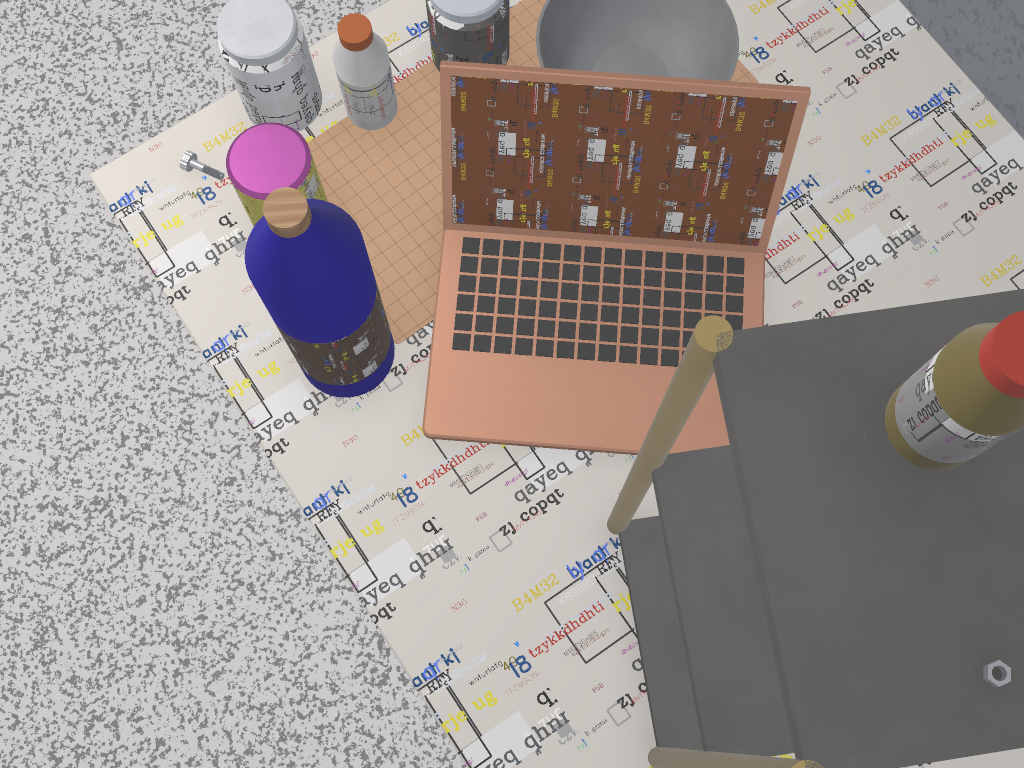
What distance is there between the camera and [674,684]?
991 millimetres

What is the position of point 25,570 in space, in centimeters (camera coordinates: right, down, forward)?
(-69.2, 26.5, 168.3)

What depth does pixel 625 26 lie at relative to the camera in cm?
117.4

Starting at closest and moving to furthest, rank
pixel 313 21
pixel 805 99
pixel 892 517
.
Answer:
pixel 892 517 < pixel 805 99 < pixel 313 21

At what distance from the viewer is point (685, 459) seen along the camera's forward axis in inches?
31.00

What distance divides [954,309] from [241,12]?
71.7 cm

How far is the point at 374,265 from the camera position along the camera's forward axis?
1.113 m

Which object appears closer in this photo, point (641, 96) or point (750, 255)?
point (641, 96)

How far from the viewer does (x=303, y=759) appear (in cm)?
161.1

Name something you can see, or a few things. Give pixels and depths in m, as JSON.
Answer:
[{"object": "bottle", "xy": [364, 73], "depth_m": 1.059}, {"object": "nut", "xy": [1003, 669], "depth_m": 0.500}]

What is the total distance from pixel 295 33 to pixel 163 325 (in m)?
0.855

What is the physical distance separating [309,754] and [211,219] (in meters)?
0.821

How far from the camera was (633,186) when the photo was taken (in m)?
1.051

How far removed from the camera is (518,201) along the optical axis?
107.5 cm

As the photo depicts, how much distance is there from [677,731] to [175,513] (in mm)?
962

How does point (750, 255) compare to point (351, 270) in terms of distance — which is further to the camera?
point (750, 255)

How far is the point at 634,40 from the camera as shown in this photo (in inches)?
46.28

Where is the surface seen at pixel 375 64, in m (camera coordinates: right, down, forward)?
(-0.122, -0.286, 1.058)
